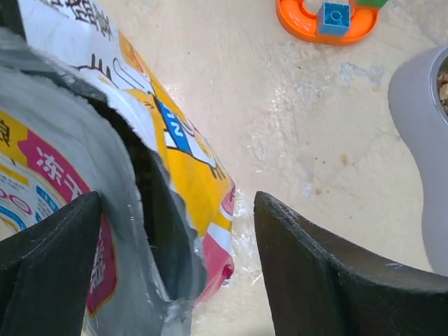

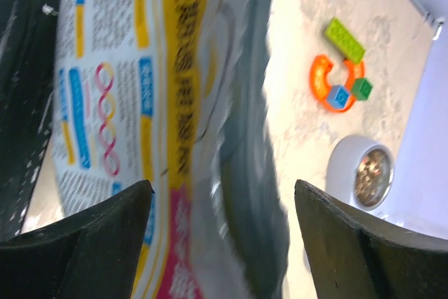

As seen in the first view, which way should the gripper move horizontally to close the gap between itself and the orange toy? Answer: right
